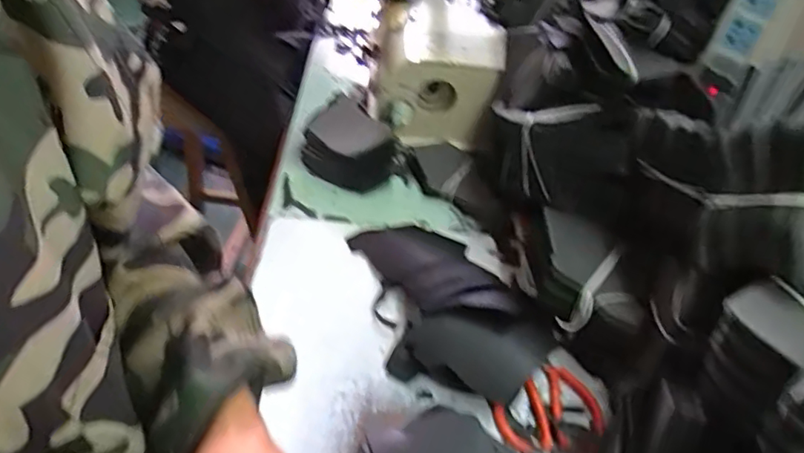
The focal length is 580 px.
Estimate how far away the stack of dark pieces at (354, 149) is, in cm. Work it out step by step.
Opposite edges: (312, 117), (386, 181)
Physical size ≈ 14.0 cm
Size in pixels = √((386 − 312)² + (181 − 117)²) = 98 px
Depth = focal length × physical size ÷ size in pixels = 580 × 14.0 ÷ 98 = 82.9 cm
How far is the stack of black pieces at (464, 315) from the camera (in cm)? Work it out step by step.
Opposite edges: (347, 242), (521, 385)
Physical size ≈ 25.5 cm
Size in pixels = √((521 − 347)² + (385 − 242)²) = 225 px
Depth = focal length × physical size ÷ size in pixels = 580 × 25.5 ÷ 225 = 65.7 cm
